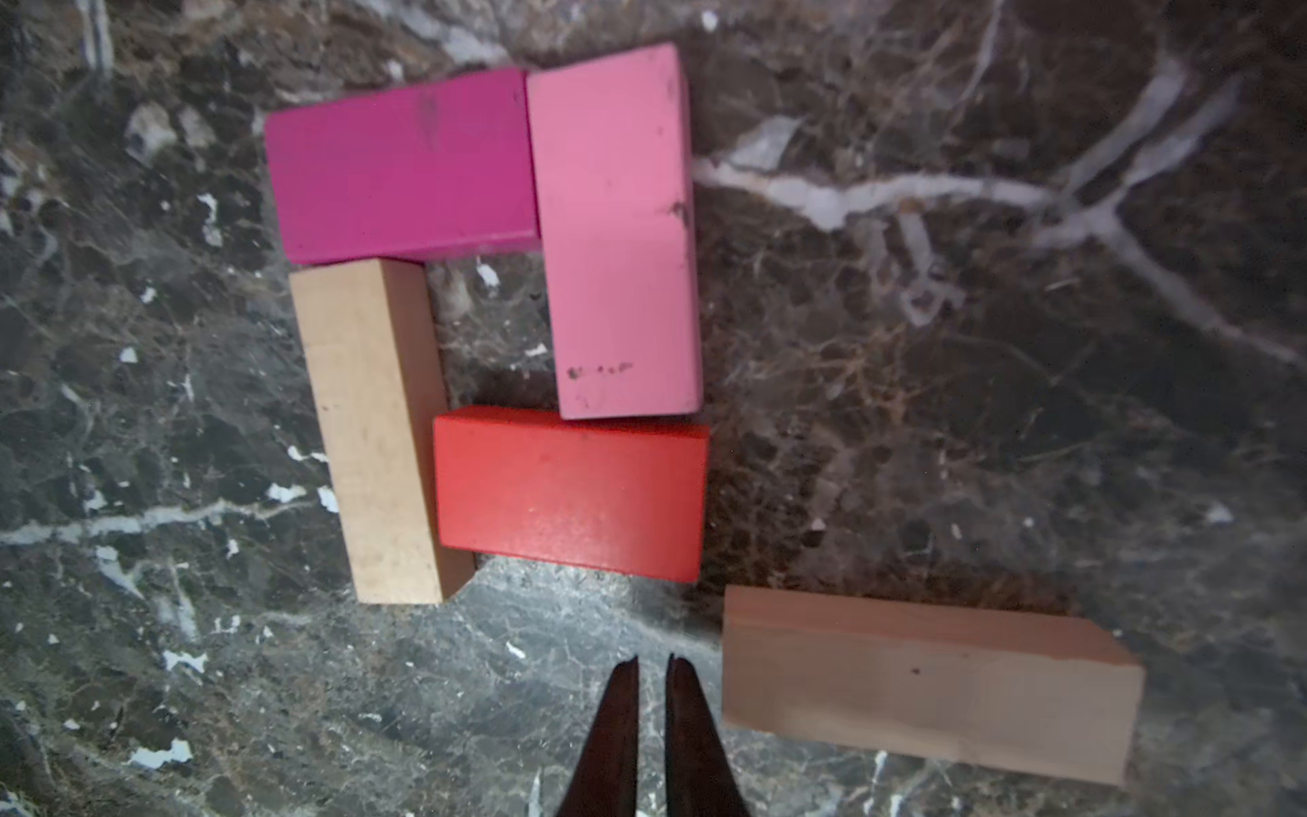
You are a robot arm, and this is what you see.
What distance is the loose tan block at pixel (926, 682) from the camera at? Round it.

4 inches

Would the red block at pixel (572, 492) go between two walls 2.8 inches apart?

yes

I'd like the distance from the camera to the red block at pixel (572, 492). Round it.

4 inches

